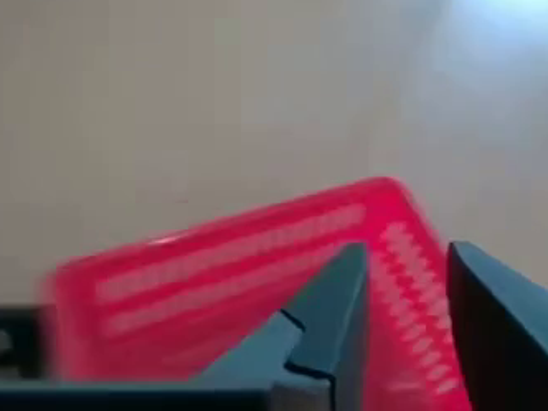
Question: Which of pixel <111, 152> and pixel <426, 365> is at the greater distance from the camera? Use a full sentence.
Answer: Between pixel <111, 152> and pixel <426, 365>, the one lying at greater depth is pixel <111, 152>.

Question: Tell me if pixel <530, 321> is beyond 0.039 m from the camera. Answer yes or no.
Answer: yes

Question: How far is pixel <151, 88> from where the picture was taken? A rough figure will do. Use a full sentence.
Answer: Looking through the camera, pixel <151, 88> is about 0.35 m away.

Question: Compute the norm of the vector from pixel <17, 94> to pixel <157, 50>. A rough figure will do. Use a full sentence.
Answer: The estimated distance from pixel <157, 50> to pixel <17, 94> is 0.09 m.

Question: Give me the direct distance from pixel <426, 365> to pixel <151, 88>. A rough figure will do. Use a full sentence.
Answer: The distance from pixel <426, 365> to pixel <151, 88> is 0.23 m.

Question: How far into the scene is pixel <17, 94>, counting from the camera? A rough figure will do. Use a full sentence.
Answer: The camera is separated from pixel <17, 94> by 0.33 m.

